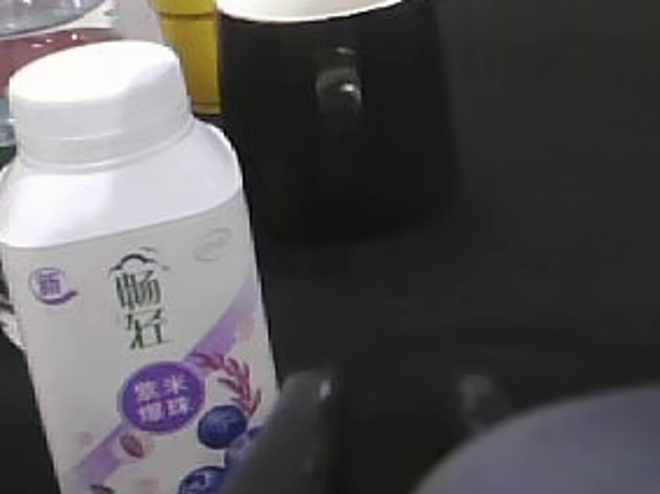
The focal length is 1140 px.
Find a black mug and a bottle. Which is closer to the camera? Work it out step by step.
Black mug: at (330, 38), depth ≈ 38.6 cm
Bottle: at (122, 222), depth ≈ 24.8 cm
Compare the depths: 24.8 < 38.6
Closer to the camera: bottle
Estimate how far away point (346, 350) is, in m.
0.345
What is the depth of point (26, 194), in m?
0.253
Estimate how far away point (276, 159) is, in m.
0.399
